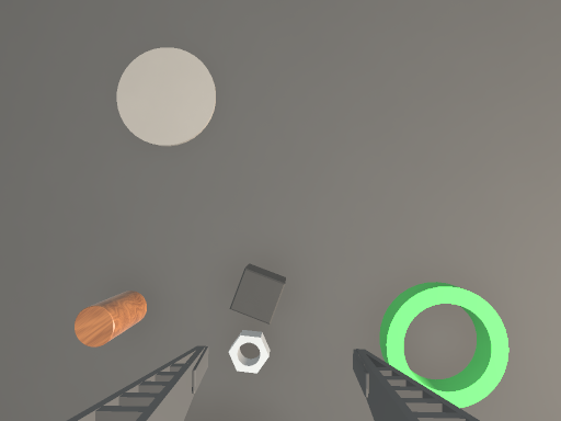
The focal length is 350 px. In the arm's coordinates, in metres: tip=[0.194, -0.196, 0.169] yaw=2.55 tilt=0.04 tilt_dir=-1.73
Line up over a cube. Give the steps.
Cube: at (258, 293)
Where the gripper would land: (285, 283)
Gap right in the picture ≈ -0.022 m
Gap up in the picture ≈ -0.003 m
Picture right, in the arm's axes = (cos(yaw), sin(yaw)) = (cos(2.55), sin(2.55)) = (-0.830, 0.558)
Picture up, in the arm's axes = (-sin(yaw), cos(yaw)) = (-0.558, -0.830)
Move = gap right · picture right + gap up · picture up = -0.022 · (-0.830, 0.558) + (-0.003) · (-0.558, -0.830) = (0.020, -0.010) m
Target = tip + move = (0.194, -0.196) + (0.020, -0.010) = (0.214, -0.206) m
Distance to move = √(0.020² + (-0.010)²) = 0.022 m
Lined up before the move (within 0.02 m)? 0.022 ≥ 0.02, so no
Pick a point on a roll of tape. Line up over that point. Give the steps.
Roll of tape: at (485, 349)
Where the gripper would land: (285, 283)
Gap right in the picture ≈ 0.180 m
Gap up in the picture ≈ -0.053 m
Picture right, in the arm's axes = (cos(yaw), sin(yaw)) = (cos(2.55), sin(2.55)) = (-0.830, 0.558)
Picture up, in the arm's axes = (-sin(yaw), cos(yaw)) = (-0.558, -0.830)
Move = gap right · picture right + gap up · picture up = 0.180 · (-0.830, 0.558) + (-0.053) · (-0.558, -0.830) = (-0.120, 0.144) m
Target = tip + move = (0.194, -0.196) + (-0.120, 0.144) = (0.074, -0.052) m
Distance to move = √((-0.120)² + 0.144²) = 0.187 m
Lined up before the move (within 0.02 m)? 0.187 ≥ 0.02, so no
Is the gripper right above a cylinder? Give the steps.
Cylinder: at (110, 318)
Where the gripper would land: (285, 283)
Gap right in the picture ≈ -0.136 m
Gap up in the picture ≈ -0.019 m
Picture right, in the arm's axes = (cos(yaw), sin(yaw)) = (cos(2.55), sin(2.55)) = (-0.830, 0.558)
Picture up, in the arm's axes = (-sin(yaw), cos(yaw)) = (-0.558, -0.830)
Move = gap right · picture right + gap up · picture up = -0.136 · (-0.830, 0.558) + (-0.019) · (-0.558, -0.830) = (0.123, -0.060) m
Target = tip + move = (0.194, -0.196) + (0.123, -0.060) = (0.317, -0.256) m
Distance to move = √(0.123² + (-0.060)²) = 0.137 m
Lined up (within 0.02 m)? 0.137 ≥ 0.02, so no
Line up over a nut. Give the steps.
Nut: at (243, 361)
Where the gripper would land: (285, 283)
Gap right in the picture ≈ -0.037 m
Gap up in the picture ≈ -0.071 m
Picture right, in the arm's axes = (cos(yaw), sin(yaw)) = (cos(2.55), sin(2.55)) = (-0.830, 0.558)
Picture up, in the arm's axes = (-sin(yaw), cos(yaw)) = (-0.558, -0.830)
Move = gap right · picture right + gap up · picture up = -0.037 · (-0.830, 0.558) + (-0.071) · (-0.558, -0.830) = (0.070, 0.038) m
Target = tip + move = (0.194, -0.196) + (0.070, 0.038) = (0.264, -0.158) m
Distance to move = √(0.070² + 0.038²) = 0.080 m
Lined up before the move (within 0.02 m)? 0.080 ≥ 0.02, so no
